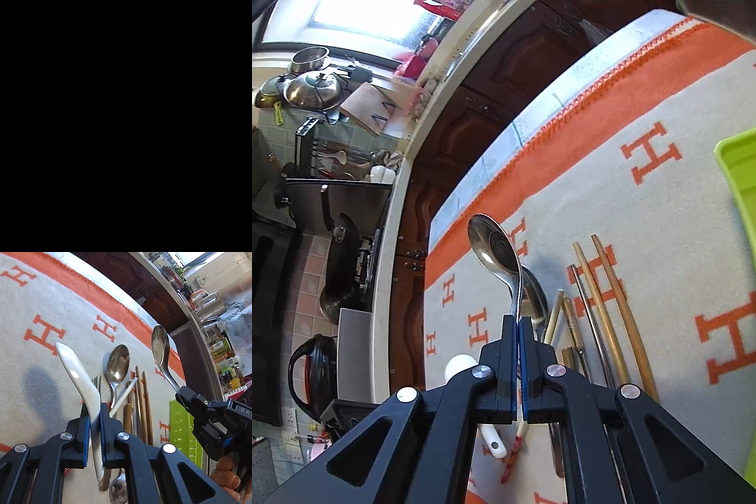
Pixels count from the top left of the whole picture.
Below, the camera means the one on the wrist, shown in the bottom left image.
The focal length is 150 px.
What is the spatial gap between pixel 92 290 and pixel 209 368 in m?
0.72

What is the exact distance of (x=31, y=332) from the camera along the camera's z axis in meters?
0.14

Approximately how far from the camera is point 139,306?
439 mm

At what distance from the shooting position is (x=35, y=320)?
144 millimetres

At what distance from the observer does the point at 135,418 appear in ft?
0.73

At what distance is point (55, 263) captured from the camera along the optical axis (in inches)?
8.19

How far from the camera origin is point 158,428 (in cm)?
26.5

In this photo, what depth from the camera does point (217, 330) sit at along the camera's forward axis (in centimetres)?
93.4

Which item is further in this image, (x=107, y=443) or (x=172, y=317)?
(x=172, y=317)

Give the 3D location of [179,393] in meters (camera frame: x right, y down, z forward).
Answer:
(0.071, 0.021, 0.186)

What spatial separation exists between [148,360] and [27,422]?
0.27 m

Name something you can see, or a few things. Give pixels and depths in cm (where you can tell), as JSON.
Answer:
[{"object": "fork", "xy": [97, 380]}, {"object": "white chopstick", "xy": [123, 395], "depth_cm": 21.1}, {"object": "small spoon", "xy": [119, 490], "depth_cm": 14.7}, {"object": "white ceramic spoon", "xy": [75, 372], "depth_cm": 10.9}]

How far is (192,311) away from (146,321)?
2.799 ft

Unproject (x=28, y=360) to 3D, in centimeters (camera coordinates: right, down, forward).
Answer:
(-9.7, -1.7, 12.6)

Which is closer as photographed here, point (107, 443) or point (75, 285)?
point (107, 443)

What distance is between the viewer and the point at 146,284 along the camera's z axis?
73.3 cm

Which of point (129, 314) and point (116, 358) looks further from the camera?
point (129, 314)

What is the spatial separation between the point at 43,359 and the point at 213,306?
1.23 meters
